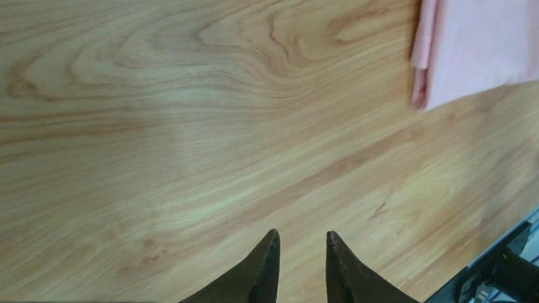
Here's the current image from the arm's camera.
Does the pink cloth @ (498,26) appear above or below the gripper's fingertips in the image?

above

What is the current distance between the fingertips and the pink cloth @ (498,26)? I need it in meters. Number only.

0.264

